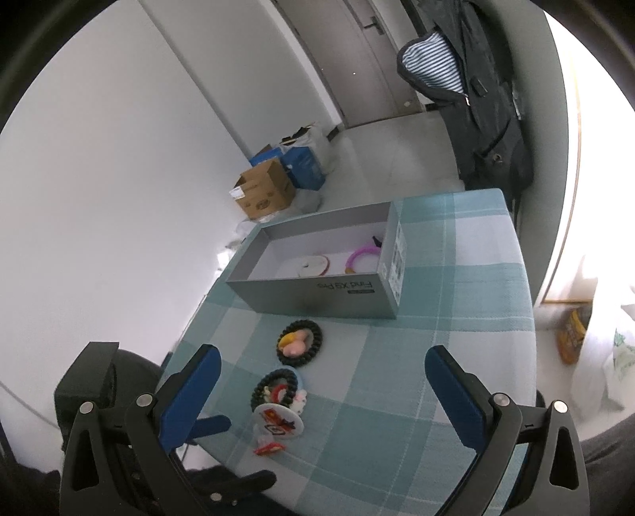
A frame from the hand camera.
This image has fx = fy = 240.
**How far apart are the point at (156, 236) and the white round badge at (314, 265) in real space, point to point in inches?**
My estimate is 37.1 inches.

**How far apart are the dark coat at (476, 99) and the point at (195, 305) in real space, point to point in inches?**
My estimate is 49.9 inches.

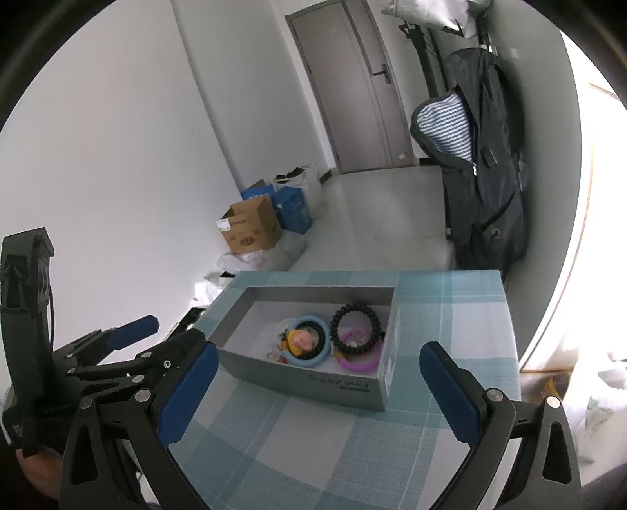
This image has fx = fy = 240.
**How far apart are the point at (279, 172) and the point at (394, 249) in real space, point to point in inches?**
My estimate is 43.6 inches.

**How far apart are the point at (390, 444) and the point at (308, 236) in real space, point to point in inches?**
My estimate is 53.6 inches.

